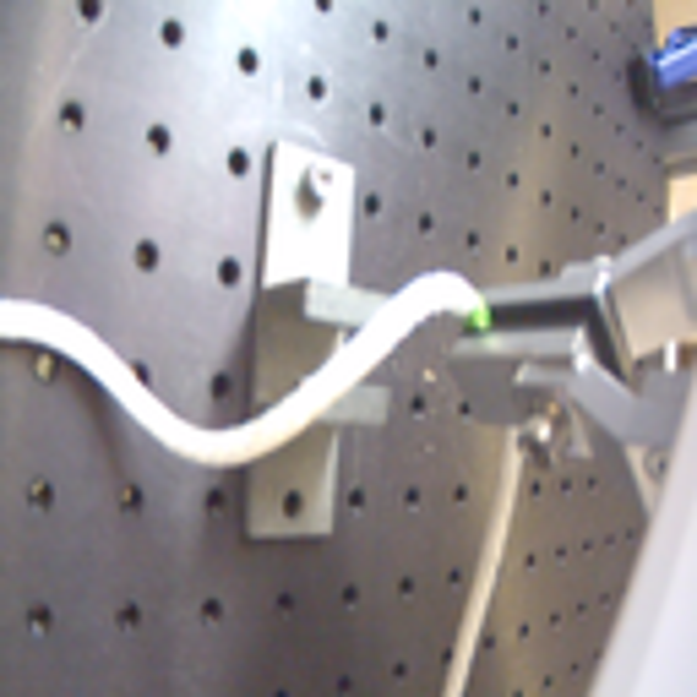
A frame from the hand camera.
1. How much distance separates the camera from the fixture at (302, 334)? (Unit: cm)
The camera is 16.2 centimeters from the fixture at (302, 334).
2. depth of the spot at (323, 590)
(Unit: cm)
It's roughly 17.6 centimeters from the lens.
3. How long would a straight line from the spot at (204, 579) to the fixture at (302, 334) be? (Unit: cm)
approx 5.9 centimeters
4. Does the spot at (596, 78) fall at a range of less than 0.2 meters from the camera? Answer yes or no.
No.
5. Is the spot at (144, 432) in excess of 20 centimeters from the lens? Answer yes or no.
No.
